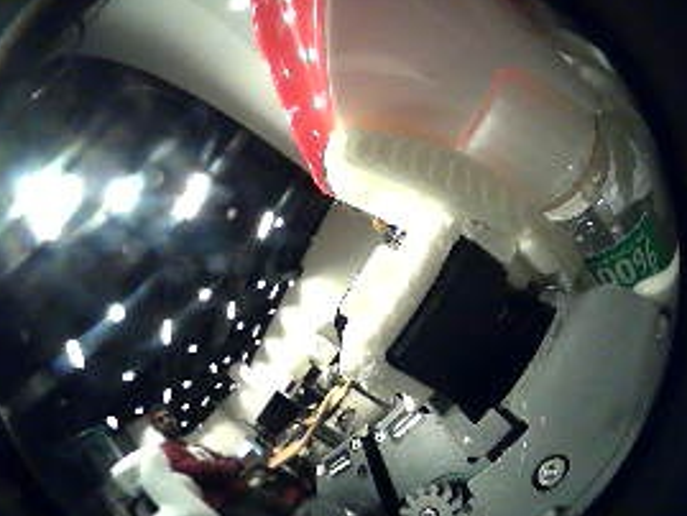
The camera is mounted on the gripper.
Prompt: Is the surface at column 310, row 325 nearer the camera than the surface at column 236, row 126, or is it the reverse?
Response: surface at column 236, row 126

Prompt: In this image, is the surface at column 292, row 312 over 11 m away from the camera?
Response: no

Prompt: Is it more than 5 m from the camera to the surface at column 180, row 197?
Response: no

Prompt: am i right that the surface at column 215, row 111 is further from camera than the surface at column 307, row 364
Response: no

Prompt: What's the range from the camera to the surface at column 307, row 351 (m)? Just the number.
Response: 5.42

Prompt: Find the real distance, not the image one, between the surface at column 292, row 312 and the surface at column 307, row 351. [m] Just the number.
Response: 1.32

